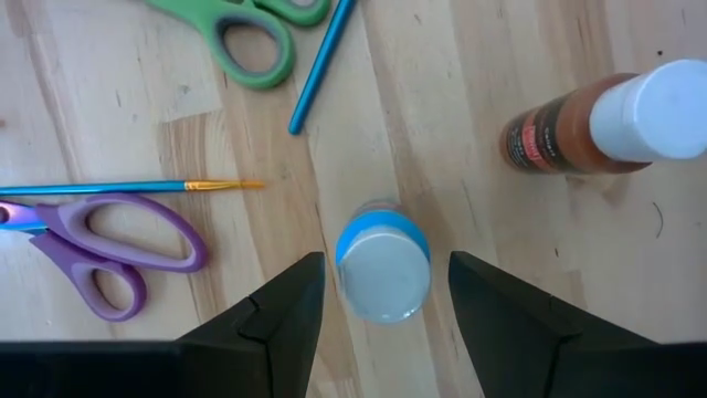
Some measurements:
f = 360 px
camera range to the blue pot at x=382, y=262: 0.10 metres
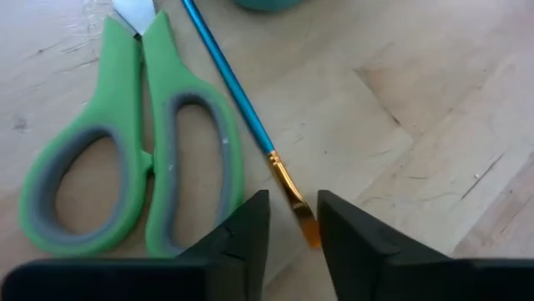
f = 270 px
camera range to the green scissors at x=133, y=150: 0.08 metres
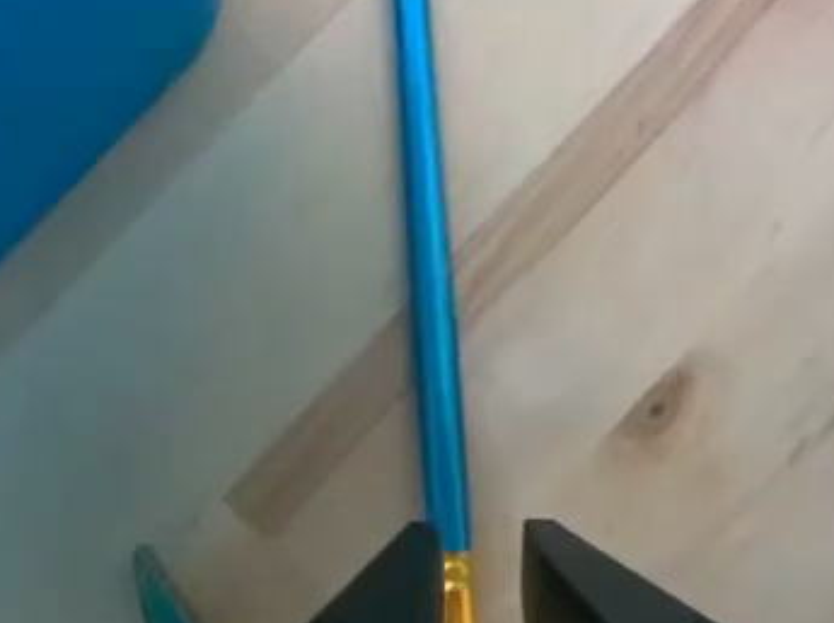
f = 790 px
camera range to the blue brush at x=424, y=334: 0.14 metres
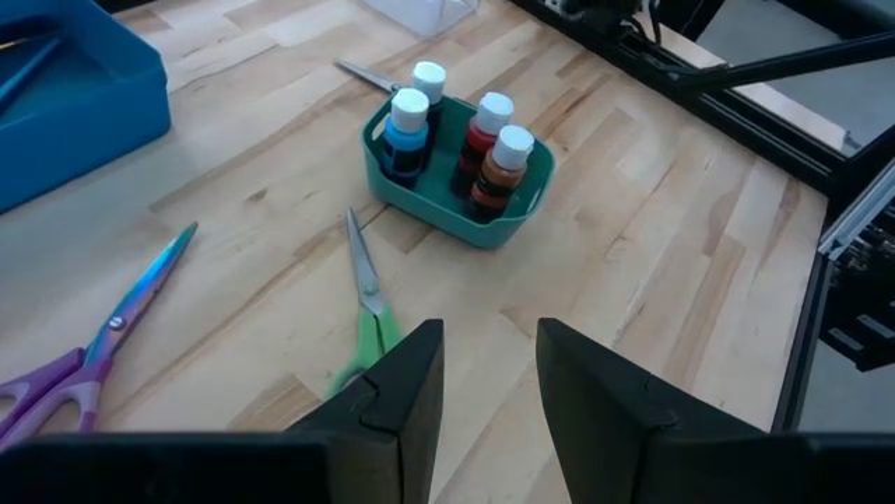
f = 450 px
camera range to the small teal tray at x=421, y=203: 0.37 metres
